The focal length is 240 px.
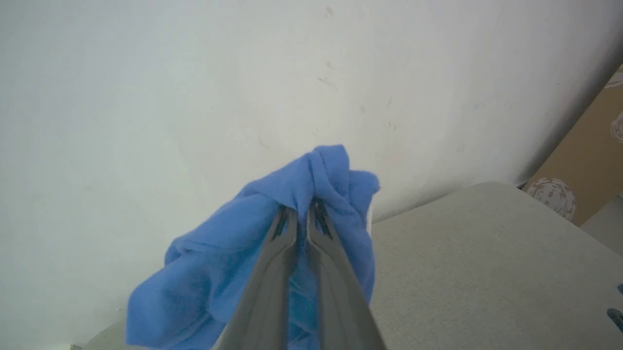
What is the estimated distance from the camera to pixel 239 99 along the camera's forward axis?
0.361 m

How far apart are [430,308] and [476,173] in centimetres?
60.8

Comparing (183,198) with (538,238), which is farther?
(538,238)

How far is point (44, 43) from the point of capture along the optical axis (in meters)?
0.236

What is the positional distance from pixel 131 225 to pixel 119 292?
0.732 ft

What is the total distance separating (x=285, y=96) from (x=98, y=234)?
15.77 inches

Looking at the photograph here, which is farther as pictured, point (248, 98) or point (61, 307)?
point (61, 307)

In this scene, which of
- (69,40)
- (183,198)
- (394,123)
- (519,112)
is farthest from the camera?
(519,112)

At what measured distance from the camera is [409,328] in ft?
1.241

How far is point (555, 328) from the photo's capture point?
382 millimetres

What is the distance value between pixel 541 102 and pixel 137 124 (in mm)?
1012

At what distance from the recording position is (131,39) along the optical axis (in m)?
0.267

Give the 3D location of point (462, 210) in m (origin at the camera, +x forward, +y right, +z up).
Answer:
(0.601, 0.381, -0.104)

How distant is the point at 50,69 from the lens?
0.827 feet

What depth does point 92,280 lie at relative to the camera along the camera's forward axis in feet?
1.540

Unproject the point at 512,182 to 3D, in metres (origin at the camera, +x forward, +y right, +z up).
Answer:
(1.024, 0.877, -0.056)

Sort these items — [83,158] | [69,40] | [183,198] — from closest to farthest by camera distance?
[69,40], [83,158], [183,198]

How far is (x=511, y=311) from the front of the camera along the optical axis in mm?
403

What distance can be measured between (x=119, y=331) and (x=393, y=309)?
0.454 m

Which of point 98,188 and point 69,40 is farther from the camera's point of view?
point 98,188

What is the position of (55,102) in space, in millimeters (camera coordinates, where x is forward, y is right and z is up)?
(272, -300, 80)

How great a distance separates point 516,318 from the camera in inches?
15.50

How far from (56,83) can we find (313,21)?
324mm
